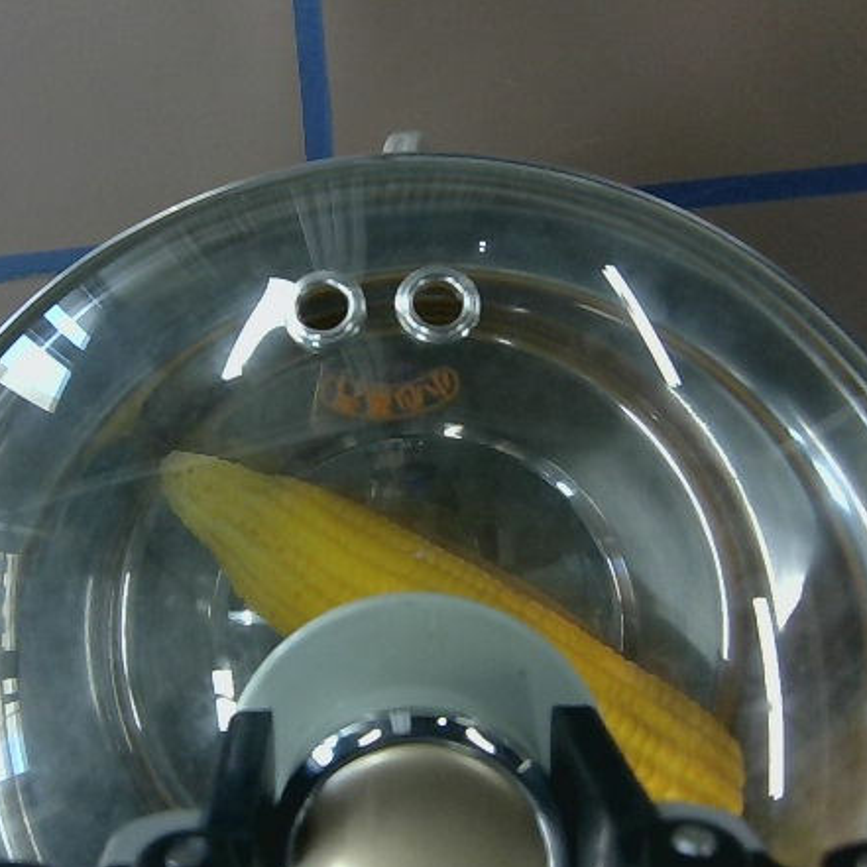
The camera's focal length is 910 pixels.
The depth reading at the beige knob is 5 inches.
